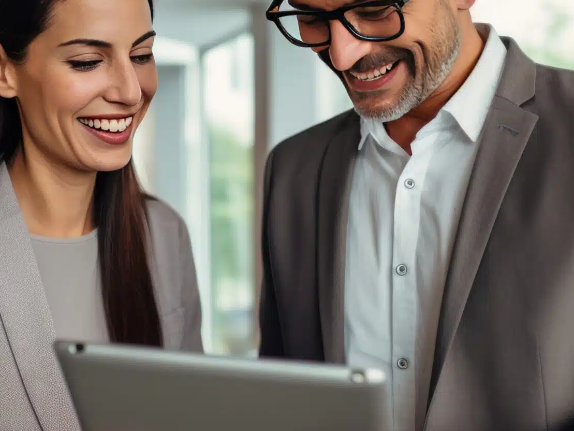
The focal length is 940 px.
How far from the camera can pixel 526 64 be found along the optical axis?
148cm

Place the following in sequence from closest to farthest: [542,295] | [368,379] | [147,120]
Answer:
[368,379], [542,295], [147,120]

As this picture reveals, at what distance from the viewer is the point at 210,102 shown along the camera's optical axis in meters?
9.39

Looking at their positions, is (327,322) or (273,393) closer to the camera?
(273,393)

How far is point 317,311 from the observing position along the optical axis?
1.57 meters

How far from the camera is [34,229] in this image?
159 centimetres

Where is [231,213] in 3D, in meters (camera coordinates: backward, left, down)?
(-8.92, 0.53, -0.02)

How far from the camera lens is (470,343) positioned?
1334mm

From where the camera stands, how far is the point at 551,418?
1294 mm

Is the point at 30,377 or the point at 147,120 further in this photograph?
the point at 147,120

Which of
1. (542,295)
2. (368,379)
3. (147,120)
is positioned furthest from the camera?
(147,120)

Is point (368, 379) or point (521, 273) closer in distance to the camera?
point (368, 379)

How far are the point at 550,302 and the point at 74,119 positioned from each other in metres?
0.77

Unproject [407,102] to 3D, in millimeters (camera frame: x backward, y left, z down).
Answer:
(-1460, -185, -174)

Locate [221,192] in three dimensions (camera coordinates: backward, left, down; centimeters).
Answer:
(-917, 64, -22)

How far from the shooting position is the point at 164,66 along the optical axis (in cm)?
986

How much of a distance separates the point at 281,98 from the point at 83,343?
6.09 m

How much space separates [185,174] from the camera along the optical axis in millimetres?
10025

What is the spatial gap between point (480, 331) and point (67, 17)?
78 centimetres

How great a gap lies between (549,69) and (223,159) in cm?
757

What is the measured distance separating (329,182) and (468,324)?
382 millimetres

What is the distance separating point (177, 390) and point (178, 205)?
30.1 feet

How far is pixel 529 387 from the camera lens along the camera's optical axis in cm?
129
